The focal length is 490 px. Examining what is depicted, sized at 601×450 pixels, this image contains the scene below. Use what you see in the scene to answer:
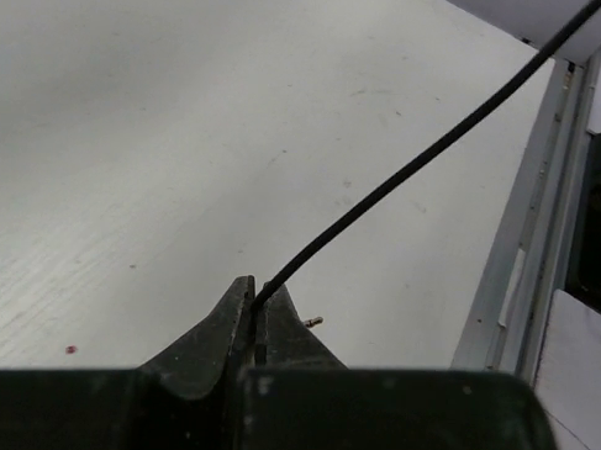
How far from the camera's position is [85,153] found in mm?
287

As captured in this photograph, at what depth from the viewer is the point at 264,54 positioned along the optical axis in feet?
1.293

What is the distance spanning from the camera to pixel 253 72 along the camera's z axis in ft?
1.238

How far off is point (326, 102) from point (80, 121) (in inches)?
7.09

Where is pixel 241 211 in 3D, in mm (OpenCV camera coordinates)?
(-36, -8, 295)

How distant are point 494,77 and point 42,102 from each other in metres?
0.398

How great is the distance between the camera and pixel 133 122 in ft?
1.024

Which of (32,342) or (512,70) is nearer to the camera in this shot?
(32,342)

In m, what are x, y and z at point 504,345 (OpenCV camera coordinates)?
(0.123, 0.073, 0.297)

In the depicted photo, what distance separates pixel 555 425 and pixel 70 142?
0.323 m

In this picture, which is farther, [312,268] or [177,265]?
[312,268]

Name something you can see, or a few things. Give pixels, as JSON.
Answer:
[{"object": "thin cable", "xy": [447, 141]}]

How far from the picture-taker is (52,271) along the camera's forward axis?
0.238 metres

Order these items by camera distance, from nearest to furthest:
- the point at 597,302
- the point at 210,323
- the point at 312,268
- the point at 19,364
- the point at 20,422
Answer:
the point at 20,422
the point at 210,323
the point at 19,364
the point at 312,268
the point at 597,302

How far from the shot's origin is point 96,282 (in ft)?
0.792

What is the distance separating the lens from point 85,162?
28.3cm

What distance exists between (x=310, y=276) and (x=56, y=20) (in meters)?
0.268

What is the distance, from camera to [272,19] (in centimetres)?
42.8
